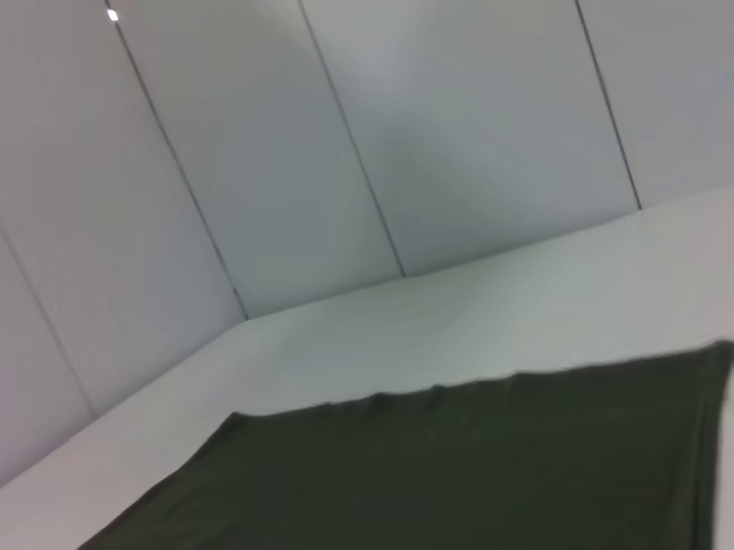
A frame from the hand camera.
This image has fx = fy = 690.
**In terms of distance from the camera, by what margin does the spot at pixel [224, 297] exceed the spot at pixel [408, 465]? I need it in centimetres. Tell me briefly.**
Looks like 86.0 cm.

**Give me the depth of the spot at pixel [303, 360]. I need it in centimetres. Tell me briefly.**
Roughly 96.8 cm from the viewpoint.

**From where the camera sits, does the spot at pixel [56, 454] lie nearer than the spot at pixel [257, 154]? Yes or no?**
yes

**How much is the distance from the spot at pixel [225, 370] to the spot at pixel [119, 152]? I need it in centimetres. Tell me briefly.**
46.5 cm

